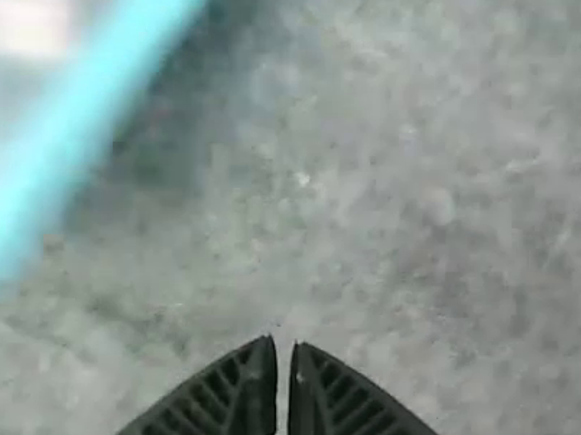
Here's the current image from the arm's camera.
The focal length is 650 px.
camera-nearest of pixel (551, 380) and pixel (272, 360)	pixel (272, 360)
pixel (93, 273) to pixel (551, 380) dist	13 centimeters
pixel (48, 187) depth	18 centimeters
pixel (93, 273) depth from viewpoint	18 centimeters
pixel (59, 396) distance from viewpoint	18 centimeters
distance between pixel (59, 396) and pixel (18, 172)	6 centimeters
